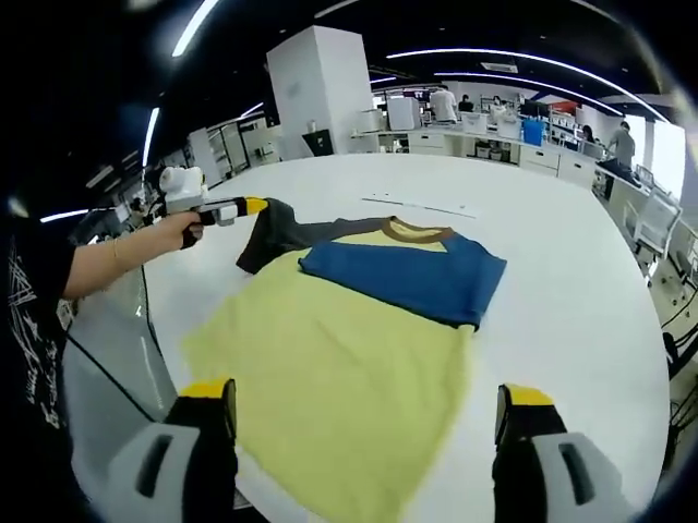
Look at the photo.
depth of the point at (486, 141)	364 cm
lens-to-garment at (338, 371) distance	22 cm
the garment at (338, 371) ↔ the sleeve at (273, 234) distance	29 cm
